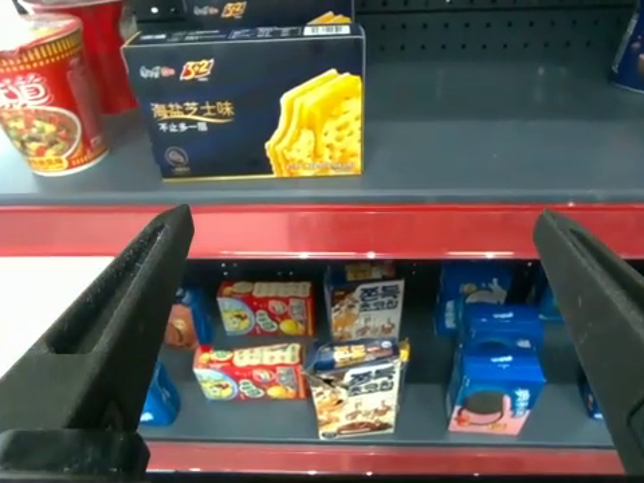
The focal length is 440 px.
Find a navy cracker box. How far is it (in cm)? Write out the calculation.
Position in the image: (250, 93)
Edge pixels: (140, 106), (363, 99)
Size in the image = √((363 - 140)² + (106 - 99)²) = 223 px
Physical size ≈ 15.6 cm
Distance = focal length · physical size / size in the image = 440 · 15.6 / 223 = 30.8 cm
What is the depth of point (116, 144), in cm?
40.0
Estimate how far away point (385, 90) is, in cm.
47.0
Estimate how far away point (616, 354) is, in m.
0.088
